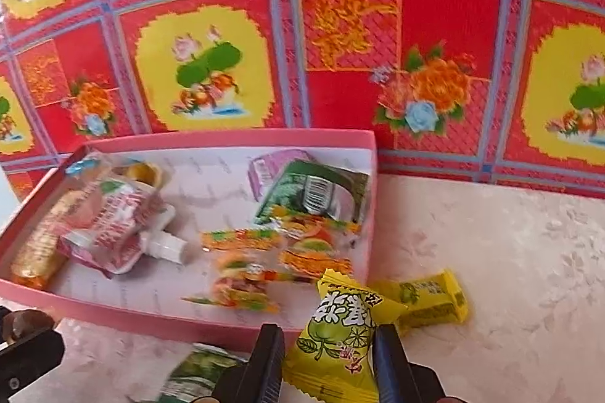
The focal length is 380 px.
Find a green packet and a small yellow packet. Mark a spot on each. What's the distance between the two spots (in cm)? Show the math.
Green packet: pixel (198, 373), depth ≈ 14.6 cm
Small yellow packet: pixel (434, 298), depth ≈ 18.4 cm
Offset in the image plane ≈ 11.1 cm
Depth offset = 18.4 - 14.6 = 3.8 cm
Distance = √(offset in the image plane² + depth offset²) = √(11.1² + 3.8²) = 11.7 cm
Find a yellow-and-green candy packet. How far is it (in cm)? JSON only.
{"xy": [328, 362], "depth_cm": 10.6}
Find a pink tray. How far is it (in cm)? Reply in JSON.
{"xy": [208, 190], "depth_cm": 28.2}
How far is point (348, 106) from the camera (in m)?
0.262
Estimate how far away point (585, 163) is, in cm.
24.9
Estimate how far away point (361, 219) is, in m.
0.229
